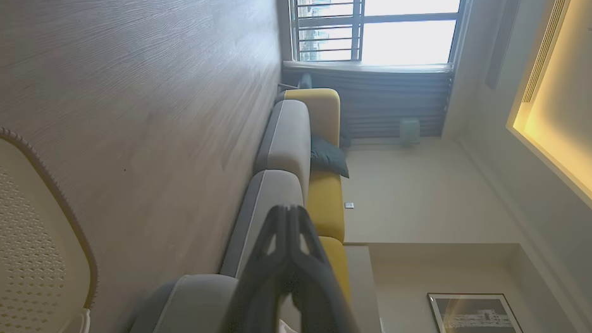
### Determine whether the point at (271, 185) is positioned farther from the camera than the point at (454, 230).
nope

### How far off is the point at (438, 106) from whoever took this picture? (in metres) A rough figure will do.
4.1 m

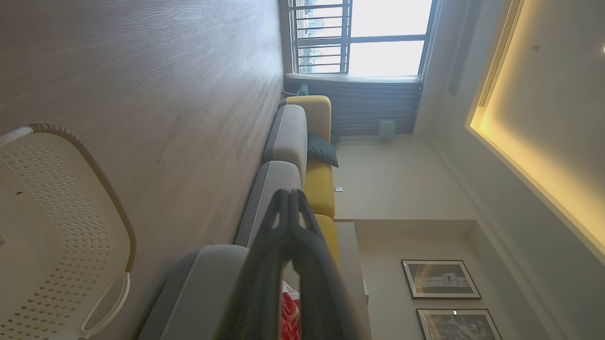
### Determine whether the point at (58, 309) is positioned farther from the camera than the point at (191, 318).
nope

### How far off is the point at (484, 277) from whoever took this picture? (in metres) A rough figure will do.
2.6 m

